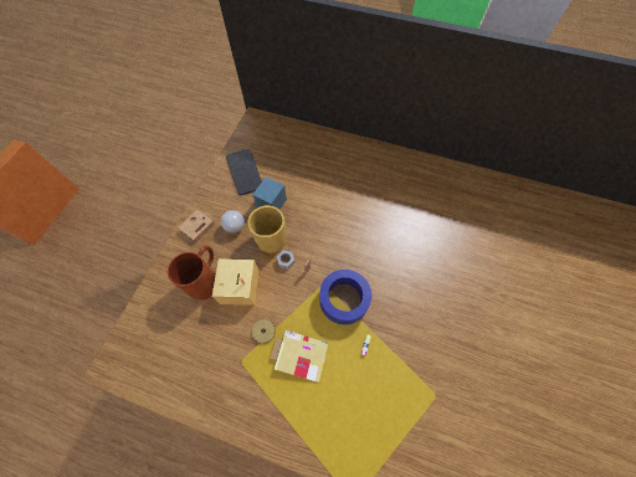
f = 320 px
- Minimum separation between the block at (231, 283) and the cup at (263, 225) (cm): 4.6
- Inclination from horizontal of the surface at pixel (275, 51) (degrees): 90
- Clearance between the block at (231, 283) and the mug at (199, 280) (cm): 1.2
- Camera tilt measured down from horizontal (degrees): 64
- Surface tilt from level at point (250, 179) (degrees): 0
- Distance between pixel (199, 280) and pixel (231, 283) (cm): 6.8
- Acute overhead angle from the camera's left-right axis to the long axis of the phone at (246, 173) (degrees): 69
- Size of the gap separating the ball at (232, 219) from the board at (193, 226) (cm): 2.6
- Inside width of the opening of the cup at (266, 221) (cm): 7.4
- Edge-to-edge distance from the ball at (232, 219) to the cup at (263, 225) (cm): 3.5
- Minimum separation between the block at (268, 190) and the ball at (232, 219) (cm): 4.7
